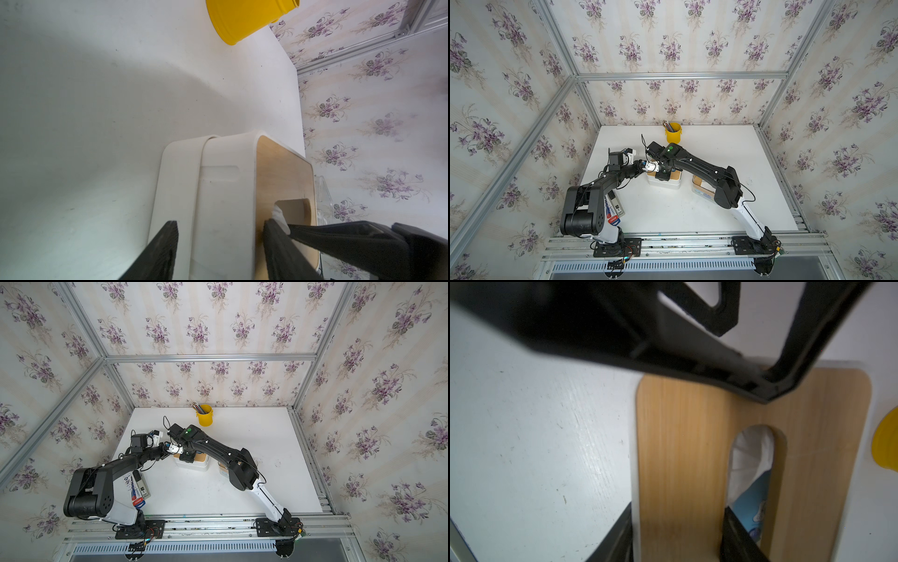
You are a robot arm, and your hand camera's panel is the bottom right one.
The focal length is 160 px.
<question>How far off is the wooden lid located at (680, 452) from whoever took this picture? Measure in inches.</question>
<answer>2.9 in</answer>
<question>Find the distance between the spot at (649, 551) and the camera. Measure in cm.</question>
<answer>7.8 cm</answer>
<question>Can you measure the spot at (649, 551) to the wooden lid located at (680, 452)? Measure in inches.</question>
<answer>2.0 in</answer>
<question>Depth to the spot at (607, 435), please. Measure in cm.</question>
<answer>17.2 cm</answer>
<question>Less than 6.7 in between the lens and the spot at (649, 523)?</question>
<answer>yes</answer>
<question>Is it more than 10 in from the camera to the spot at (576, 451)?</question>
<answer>no</answer>
